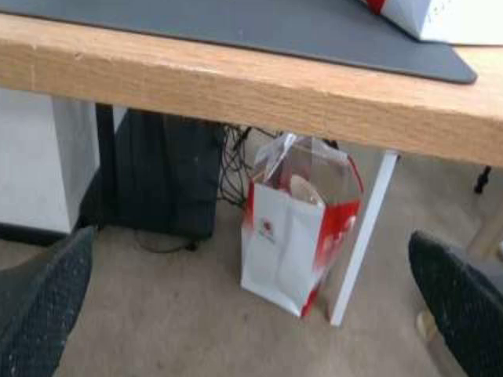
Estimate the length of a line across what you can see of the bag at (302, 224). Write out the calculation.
Physical size ~ 28.0 cm
Endpoints: (248, 196), (340, 244)
Apparent size = sqrt((340 - 248)**2 + (244 - 196)**2) = 104 px
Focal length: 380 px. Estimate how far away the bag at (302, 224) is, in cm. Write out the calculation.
Depth = focal length * physical size / apparent size = 380 * 28.0 / 104 = 102.3 cm
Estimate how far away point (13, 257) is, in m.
1.216
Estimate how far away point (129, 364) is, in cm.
105.0
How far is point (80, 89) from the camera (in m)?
0.216
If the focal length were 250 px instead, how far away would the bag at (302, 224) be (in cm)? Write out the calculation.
Depth = focal length * physical size / apparent size = 250 * 28.0 / 104 = 67.3 cm
